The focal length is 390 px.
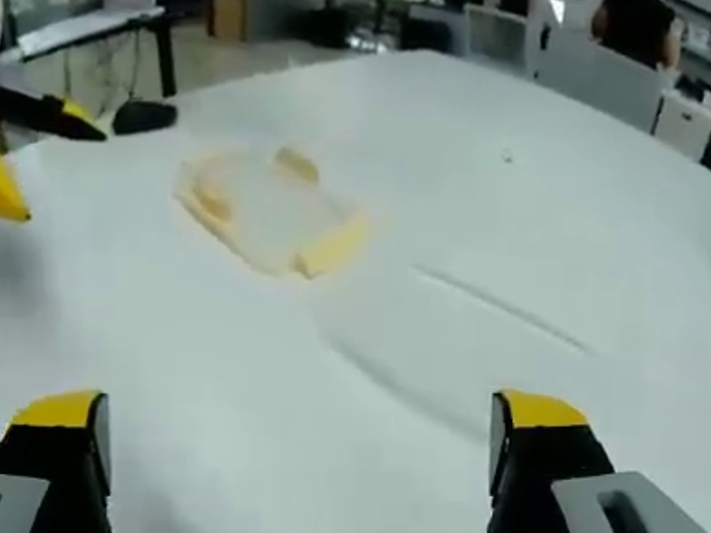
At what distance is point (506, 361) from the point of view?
24.8 cm

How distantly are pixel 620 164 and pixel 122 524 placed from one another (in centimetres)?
76.6

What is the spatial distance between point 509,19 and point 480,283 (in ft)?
6.748

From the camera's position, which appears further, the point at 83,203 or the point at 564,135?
the point at 564,135

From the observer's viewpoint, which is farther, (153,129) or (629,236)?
(153,129)

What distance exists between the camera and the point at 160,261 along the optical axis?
280 mm

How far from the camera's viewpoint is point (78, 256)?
0.268m

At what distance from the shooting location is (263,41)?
4429mm

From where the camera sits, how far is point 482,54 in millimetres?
1921

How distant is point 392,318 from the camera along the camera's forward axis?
268 mm

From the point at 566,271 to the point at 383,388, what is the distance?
0.213 m

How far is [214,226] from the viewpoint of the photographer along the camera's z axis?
309mm

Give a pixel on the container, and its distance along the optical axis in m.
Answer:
(265, 208), 0.346 m

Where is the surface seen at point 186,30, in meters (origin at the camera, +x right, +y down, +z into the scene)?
(-2.369, -3.376, 4.456)

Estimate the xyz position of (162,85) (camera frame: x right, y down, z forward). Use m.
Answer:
(-0.453, -0.425, 0.768)

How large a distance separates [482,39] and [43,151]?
218.9 cm

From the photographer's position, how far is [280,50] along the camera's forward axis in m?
4.108

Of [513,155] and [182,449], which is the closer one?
[182,449]
